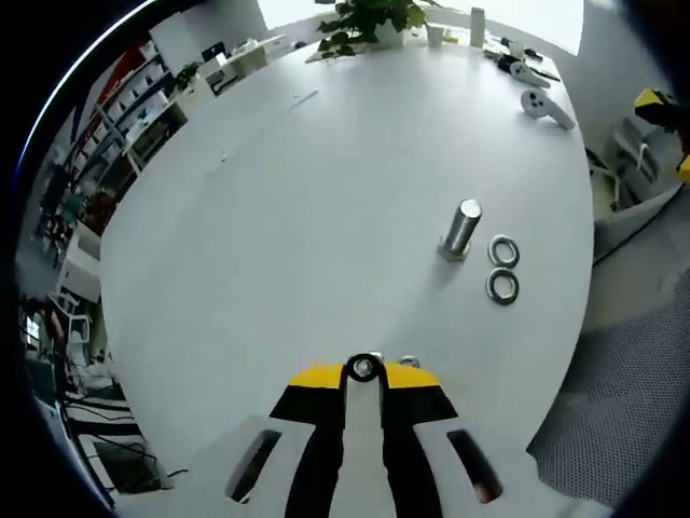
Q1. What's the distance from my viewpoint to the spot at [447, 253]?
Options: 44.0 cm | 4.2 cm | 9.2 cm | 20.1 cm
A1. 20.1 cm

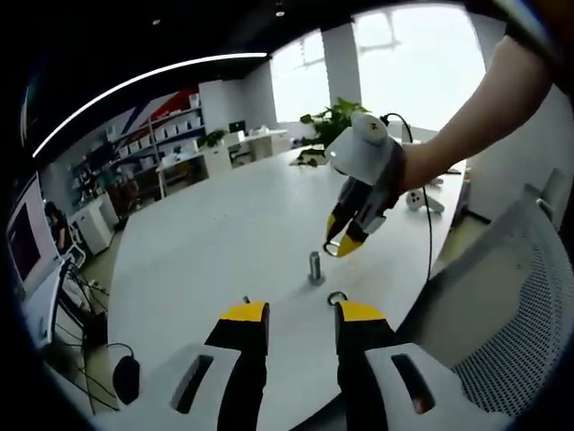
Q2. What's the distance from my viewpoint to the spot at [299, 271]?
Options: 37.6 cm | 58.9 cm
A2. 37.6 cm

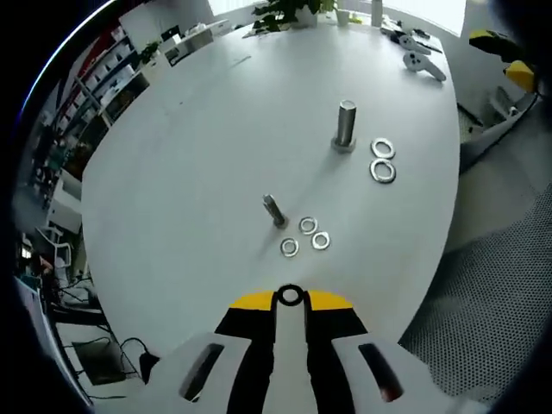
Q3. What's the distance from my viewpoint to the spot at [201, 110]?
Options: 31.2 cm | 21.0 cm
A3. 31.2 cm

